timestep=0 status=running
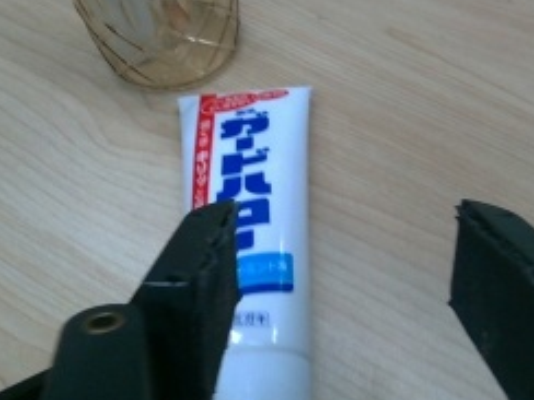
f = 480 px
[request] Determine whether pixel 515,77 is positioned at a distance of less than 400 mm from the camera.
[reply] yes
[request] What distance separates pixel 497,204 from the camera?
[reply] 192 mm
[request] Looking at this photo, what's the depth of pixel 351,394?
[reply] 161 mm
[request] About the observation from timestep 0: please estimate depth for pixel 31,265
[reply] 195 mm
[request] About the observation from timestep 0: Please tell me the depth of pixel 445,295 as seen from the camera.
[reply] 175 mm
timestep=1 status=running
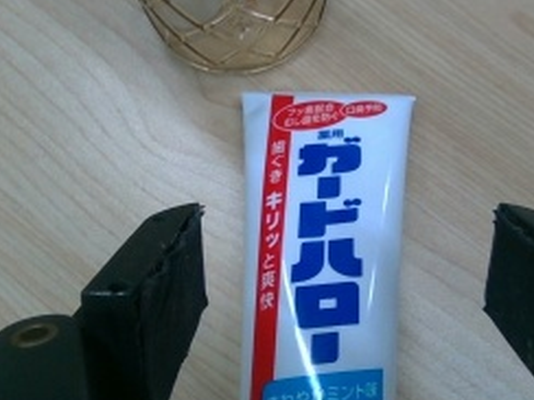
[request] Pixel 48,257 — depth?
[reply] 166 mm
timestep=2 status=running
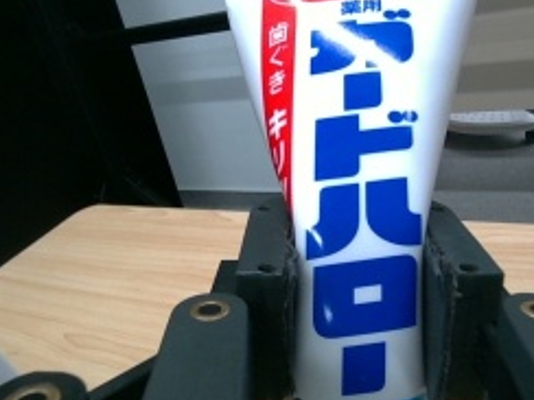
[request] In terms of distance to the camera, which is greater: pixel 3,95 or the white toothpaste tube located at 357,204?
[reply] pixel 3,95
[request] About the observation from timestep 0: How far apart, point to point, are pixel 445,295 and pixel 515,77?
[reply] 123 mm
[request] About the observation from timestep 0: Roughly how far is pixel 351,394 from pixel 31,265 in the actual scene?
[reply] 133 mm
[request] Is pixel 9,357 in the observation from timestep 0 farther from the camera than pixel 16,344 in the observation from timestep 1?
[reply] yes
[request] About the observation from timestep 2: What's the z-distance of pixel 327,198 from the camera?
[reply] 87 mm
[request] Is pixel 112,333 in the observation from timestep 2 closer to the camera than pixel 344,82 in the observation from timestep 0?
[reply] no
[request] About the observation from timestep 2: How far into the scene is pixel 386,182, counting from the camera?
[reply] 85 mm
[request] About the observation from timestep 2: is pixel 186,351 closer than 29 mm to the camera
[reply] no
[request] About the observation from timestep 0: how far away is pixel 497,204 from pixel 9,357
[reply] 198 mm
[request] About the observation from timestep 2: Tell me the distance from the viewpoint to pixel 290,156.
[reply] 89 mm
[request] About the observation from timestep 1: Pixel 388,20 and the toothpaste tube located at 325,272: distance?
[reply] 113 mm
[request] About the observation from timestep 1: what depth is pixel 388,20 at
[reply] 187 mm
